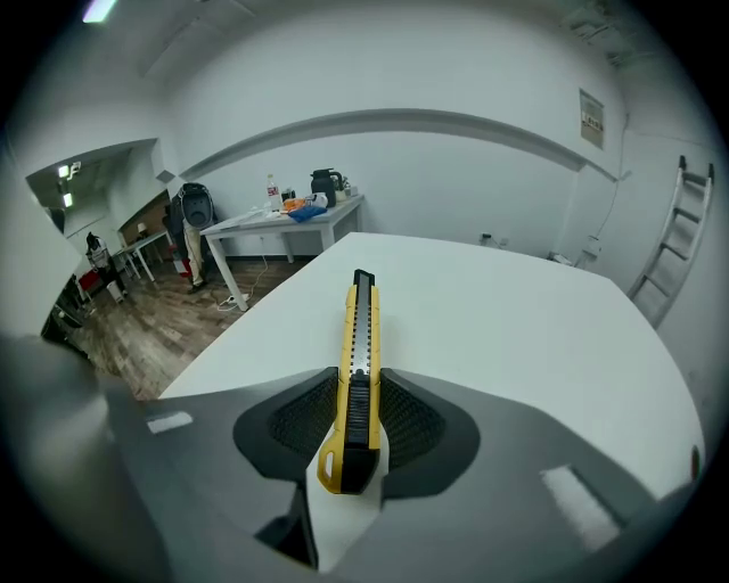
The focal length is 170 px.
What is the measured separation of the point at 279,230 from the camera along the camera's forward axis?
83.8cm

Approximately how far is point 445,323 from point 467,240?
1.713 metres

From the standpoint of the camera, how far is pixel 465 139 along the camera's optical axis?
3.421ft

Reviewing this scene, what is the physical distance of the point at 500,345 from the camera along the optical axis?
0.157 metres

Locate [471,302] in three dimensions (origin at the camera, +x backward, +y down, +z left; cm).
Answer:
(-21.8, 2.0, -14.8)

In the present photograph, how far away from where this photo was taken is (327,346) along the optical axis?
0.577 ft

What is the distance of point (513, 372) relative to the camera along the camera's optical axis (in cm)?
13.0

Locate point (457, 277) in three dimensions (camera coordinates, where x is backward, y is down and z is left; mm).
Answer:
(-269, -18, -155)

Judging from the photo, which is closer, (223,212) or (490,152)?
(490,152)

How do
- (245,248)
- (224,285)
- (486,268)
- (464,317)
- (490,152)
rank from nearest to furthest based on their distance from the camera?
(464,317), (486,268), (490,152), (224,285), (245,248)

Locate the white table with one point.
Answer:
(525, 330)

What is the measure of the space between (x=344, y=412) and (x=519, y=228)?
6.846ft

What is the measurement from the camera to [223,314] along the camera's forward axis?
4.467 ft

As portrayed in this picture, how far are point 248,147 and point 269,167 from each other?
0.360 meters

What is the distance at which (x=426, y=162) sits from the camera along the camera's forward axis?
1.232 metres

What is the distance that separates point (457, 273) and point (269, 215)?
3.102ft

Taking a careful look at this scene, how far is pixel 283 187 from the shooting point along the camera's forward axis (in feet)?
5.078

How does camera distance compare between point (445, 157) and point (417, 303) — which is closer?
point (417, 303)
